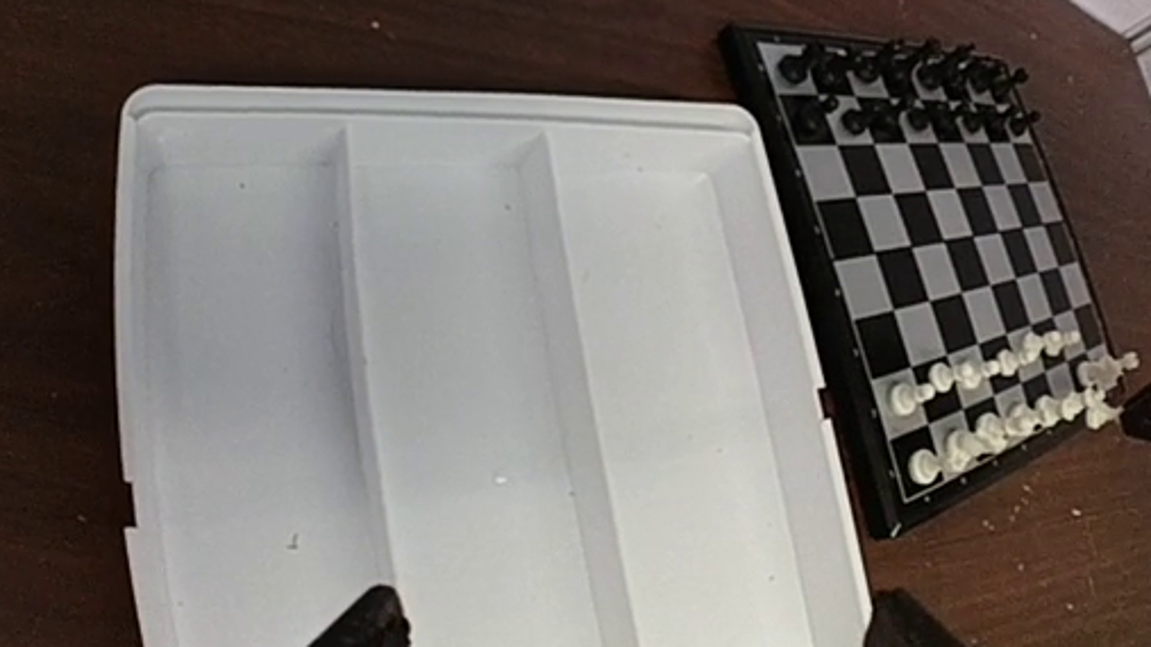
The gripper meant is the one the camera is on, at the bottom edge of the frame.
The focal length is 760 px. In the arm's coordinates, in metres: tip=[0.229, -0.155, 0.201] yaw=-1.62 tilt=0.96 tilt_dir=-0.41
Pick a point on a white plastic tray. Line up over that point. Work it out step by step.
White plastic tray: pixel (461, 350)
Spot straight below the gripper: (397, 586)
Error right in the picture ≈ 0.016 m
Error up in the picture ≈ 0.092 m
Picture right, in the arm's axes = (cos(yaw), sin(yaw)) = (cos(-1.62), sin(-1.62)) = (-0.049, -0.999)
Picture up, in the arm's axes = (-sin(yaw), cos(yaw)) = (0.999, -0.049)
Move = error right × picture right + error up × picture up = 0.016 × (-0.049, -0.999) + 0.092 × (0.999, -0.049) = (0.091, -0.020) m
New position = tip + move = (0.229, -0.155) + (0.091, -0.020) = (0.320, -0.175) m
Distance to move = √(0.091² + (-0.020)²) = 0.093 m
Lined up already (within 0.02 m)? 0.093 ≥ 0.02, so no
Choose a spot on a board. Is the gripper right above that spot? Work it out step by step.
Board: pixel (936, 248)
Spot straight below the gripper: (397, 586)
Error right in the picture ≈ 0.278 m
Error up in the picture ≈ 0.185 m
Picture right, in the arm's axes = (cos(yaw), sin(yaw)) = (cos(-1.62), sin(-1.62)) = (-0.049, -0.999)
Picture up, in the arm's axes = (-sin(yaw), cos(yaw)) = (0.999, -0.049)
Move = error right × picture right + error up × picture up = 0.278 × (-0.049, -0.999) + 0.185 × (0.999, -0.049) = (0.171, -0.287) m
New position = tip + move = (0.229, -0.155) + (0.171, -0.287) = (0.400, -0.442) m
Distance to move = √(0.171² + (-0.287)²) = 0.334 m
Lined up (within 0.02 m)? 0.334 ≥ 0.02, so no
